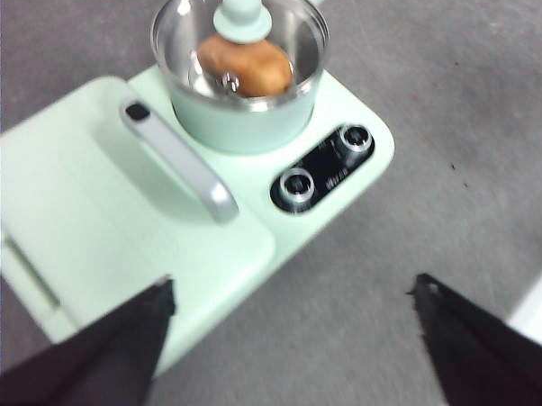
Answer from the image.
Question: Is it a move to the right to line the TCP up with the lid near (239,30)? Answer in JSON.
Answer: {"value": false}

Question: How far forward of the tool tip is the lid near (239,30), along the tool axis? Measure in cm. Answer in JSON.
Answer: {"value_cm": 27}

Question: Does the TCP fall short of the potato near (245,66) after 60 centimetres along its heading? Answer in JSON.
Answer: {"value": false}

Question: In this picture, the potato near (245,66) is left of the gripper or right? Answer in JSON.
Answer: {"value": "left"}

